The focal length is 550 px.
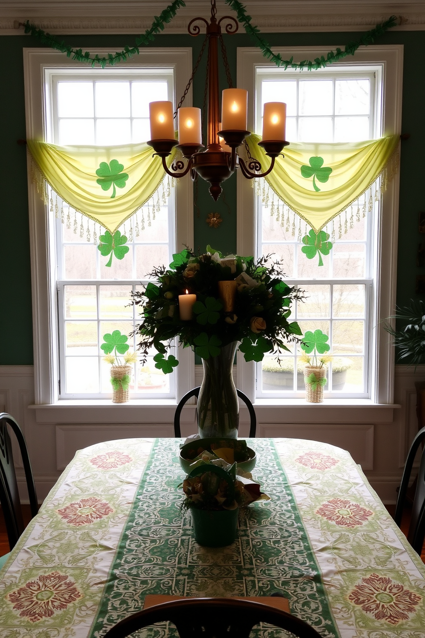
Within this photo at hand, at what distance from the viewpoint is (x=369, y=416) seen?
3561 mm

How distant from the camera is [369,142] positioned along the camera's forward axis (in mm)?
3395

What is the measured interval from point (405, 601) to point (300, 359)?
246 cm

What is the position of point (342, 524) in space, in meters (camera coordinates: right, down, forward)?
(0.38, 0.60, 1.60)

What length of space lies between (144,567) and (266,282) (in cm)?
90

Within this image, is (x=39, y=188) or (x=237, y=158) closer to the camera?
(x=237, y=158)

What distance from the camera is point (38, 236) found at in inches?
136

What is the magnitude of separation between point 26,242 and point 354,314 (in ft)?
7.17

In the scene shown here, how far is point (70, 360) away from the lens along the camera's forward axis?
3701 millimetres

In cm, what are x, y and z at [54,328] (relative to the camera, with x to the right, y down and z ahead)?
(-102, 6, 356)

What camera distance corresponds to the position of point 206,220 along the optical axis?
3459 millimetres

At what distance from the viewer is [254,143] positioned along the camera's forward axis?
3371 mm

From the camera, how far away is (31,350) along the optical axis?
3566 millimetres

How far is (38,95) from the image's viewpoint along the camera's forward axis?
3.37 m

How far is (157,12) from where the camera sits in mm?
3273

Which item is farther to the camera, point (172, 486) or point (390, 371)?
point (390, 371)

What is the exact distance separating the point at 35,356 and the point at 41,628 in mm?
2529

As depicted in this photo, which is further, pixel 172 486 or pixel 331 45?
pixel 331 45

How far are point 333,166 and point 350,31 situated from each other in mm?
803

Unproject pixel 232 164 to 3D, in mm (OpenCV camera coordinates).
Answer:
(62, -473, 1677)

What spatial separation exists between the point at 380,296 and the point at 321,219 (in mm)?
624
